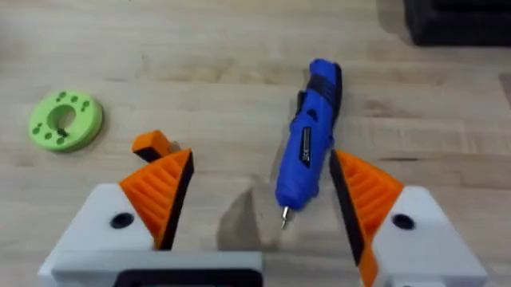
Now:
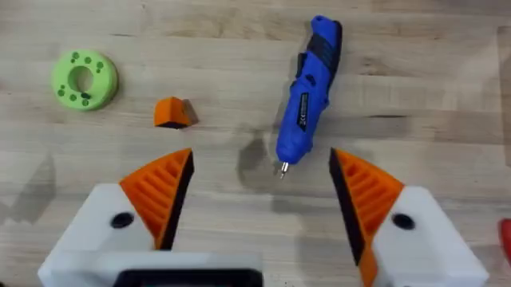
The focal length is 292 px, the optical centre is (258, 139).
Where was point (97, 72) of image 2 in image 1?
[81, 110]
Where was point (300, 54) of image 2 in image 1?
[300, 93]
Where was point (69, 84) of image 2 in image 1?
[48, 123]
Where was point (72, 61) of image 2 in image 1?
[57, 100]
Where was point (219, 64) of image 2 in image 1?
[214, 107]
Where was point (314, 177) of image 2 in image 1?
[324, 233]
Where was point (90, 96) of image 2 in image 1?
[68, 134]
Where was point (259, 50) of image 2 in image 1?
[256, 94]
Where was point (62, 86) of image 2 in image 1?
[39, 124]
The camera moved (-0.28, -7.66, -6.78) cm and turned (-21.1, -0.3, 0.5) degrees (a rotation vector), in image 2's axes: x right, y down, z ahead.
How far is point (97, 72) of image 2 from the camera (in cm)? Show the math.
Match in image 1: (81, 110)
Lens distortion: small
Without the rotation = (81, 110) rotated by (21.1, 0.3, -0.5) degrees = (62, -6)
Shift in y = -6 − 72 = -78 px
Pixels from centre = -6 − 139 = -145 px
Depth = (focal length × move down − pixels from centre × move ahead) / shift = (292 × (-7.66) − (-145) × (-6.78)) / (-78) = (-2236.72 − 983.1) / (-78) = -3219.82 / (-78) = 41.3 cm
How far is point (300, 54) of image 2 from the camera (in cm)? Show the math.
Match in image 1: (300, 93)
Lens distortion: small
Without the rotation = (300, 93) rotated by (21.1, 0.3, -0.5) degrees = (307, -30)
Shift in y = -30 − 54 = -84 px
Pixels from centre = -30 − 139 = -169 px
Depth = (focal length × move down − pixels from centre × move ahead) / shift = (292 × (-7.66) − (-169) × (-6.78)) / (-84) = (-2236.72 − 1145.82) / (-84) = -3382.54 / (-84) = 40.3 cm
